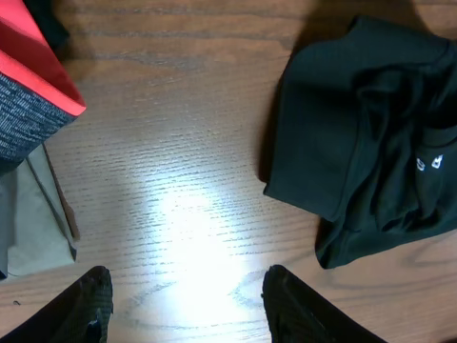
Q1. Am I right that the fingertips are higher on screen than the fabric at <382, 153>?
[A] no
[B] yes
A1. A

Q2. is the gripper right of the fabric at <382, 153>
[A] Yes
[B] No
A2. B

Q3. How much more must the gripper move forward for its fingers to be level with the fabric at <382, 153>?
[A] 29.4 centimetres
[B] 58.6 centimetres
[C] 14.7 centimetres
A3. C

